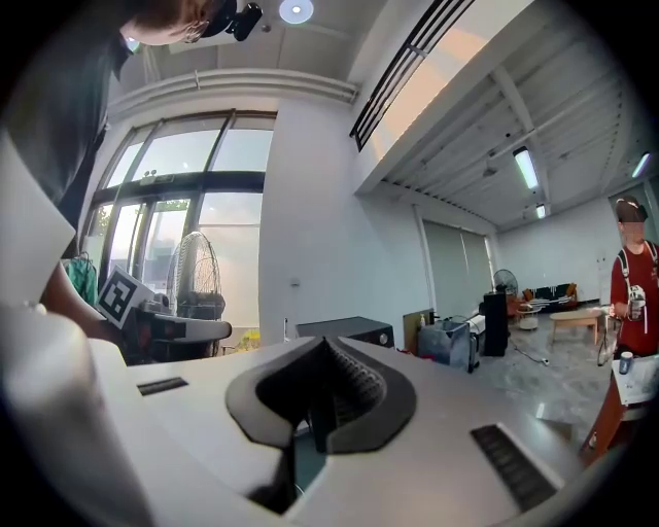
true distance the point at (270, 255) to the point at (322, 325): 86.3 cm
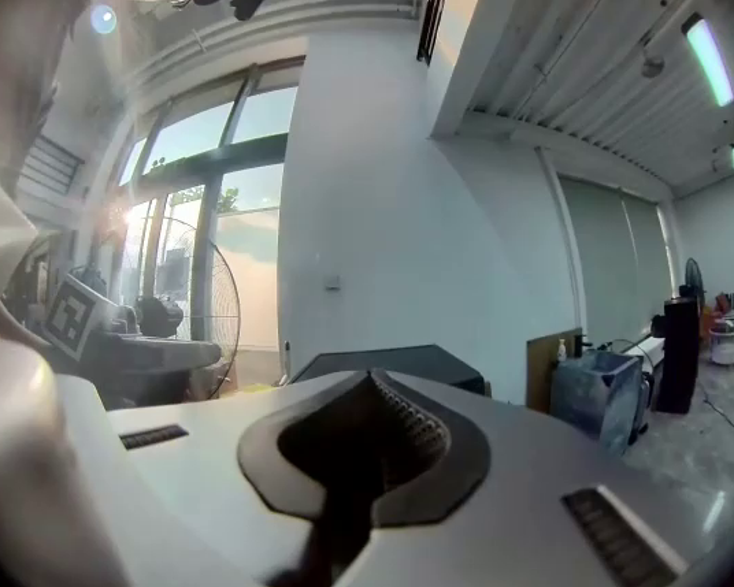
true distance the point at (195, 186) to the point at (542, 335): 353.1 cm
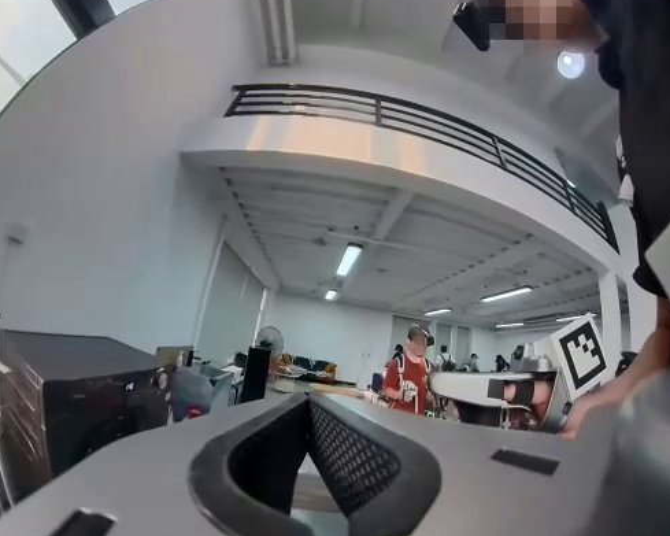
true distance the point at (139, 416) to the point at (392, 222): 254.5 cm
